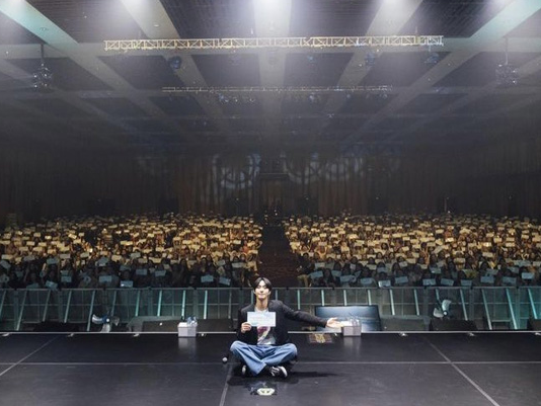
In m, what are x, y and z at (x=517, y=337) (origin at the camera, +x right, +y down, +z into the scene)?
(3.88, 2.12, 8.52)

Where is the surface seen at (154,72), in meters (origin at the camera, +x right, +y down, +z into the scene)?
(-3.58, -4.04, 16.65)

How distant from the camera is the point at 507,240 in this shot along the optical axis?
61.7 feet

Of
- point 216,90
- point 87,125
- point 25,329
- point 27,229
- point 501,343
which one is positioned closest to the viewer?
point 501,343

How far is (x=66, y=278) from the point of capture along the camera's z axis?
1336 centimetres

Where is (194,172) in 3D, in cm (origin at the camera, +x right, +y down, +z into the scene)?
(-568, -226, 4003)

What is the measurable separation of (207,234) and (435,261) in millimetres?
10628

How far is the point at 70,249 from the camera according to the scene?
18.6m

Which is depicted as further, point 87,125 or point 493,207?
point 493,207

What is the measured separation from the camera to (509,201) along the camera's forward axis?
31.2 m

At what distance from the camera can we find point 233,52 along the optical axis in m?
13.7

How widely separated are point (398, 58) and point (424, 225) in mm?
11933

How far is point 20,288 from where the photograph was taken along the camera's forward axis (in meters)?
12.1

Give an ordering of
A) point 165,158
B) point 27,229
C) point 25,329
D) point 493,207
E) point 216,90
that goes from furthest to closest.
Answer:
point 165,158, point 493,207, point 27,229, point 216,90, point 25,329

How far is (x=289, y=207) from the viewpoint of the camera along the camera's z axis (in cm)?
3986

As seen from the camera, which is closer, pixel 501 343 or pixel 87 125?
pixel 501 343

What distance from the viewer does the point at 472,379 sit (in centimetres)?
641

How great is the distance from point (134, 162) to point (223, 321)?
31.5 meters

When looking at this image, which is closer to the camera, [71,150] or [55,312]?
[55,312]

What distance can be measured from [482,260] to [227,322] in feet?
29.2

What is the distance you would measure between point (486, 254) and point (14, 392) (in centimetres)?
1306

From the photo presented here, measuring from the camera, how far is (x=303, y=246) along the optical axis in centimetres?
2006

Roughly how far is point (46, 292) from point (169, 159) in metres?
29.2
